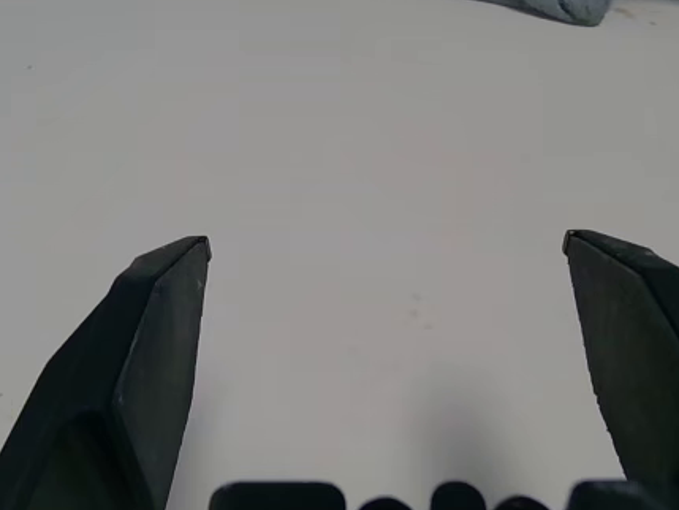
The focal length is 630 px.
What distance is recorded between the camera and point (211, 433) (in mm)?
176

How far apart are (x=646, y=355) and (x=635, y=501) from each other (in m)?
0.036

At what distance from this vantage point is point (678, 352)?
0.084 metres

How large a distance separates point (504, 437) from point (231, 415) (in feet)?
0.253

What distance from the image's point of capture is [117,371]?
83 millimetres

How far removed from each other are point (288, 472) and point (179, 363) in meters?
0.074

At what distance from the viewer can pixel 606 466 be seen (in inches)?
6.72

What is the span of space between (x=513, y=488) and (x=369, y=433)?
4.1cm

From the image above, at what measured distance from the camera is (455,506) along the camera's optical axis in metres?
0.063

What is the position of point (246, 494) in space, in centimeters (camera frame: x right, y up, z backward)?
(-1.0, -2.5, -6.5)

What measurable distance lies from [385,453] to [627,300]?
9.3 cm

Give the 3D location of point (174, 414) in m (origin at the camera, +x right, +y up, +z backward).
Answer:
(-0.027, -0.026, -0.102)

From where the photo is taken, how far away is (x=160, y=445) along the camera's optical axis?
0.094 m

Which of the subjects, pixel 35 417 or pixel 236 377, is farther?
pixel 236 377

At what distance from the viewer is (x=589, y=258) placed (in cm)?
11.4

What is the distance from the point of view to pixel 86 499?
80mm

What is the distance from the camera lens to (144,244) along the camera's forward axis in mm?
231

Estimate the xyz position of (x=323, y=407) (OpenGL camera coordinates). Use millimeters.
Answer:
(-4, -44, -182)
